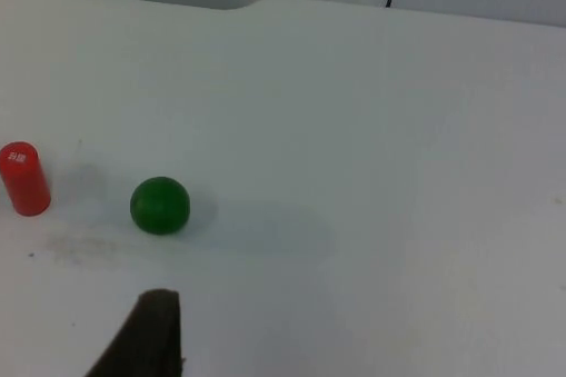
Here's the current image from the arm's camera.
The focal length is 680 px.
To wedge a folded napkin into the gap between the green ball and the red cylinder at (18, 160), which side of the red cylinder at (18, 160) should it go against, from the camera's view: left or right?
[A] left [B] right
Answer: B
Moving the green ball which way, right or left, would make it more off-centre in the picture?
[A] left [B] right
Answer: A
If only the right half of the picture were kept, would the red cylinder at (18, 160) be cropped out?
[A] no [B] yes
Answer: B
